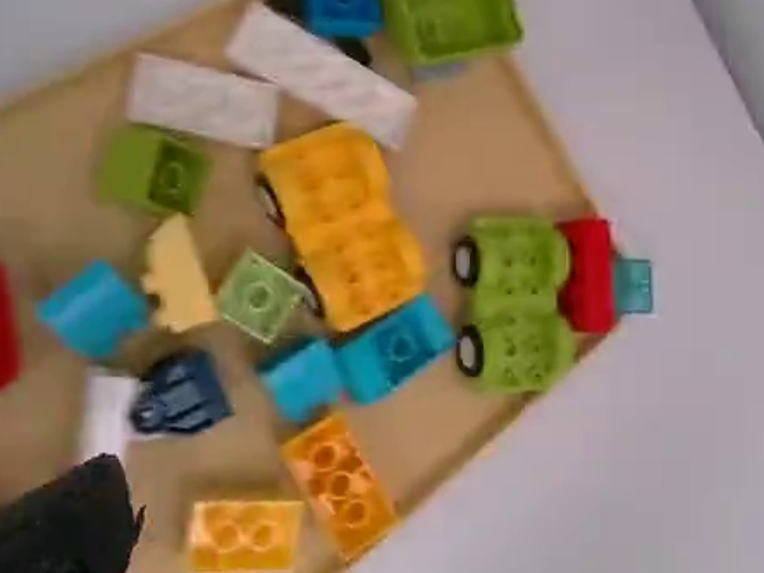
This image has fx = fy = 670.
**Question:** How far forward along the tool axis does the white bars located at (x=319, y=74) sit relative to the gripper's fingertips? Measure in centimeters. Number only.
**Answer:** 27.5

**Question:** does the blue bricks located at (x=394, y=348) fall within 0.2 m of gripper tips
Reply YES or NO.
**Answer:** NO.

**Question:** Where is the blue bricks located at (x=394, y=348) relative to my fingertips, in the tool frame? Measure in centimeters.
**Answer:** 3.2 to the left; 12.5 down; 21.4 forward

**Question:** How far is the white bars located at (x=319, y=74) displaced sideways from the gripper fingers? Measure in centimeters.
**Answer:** 7.1 to the left

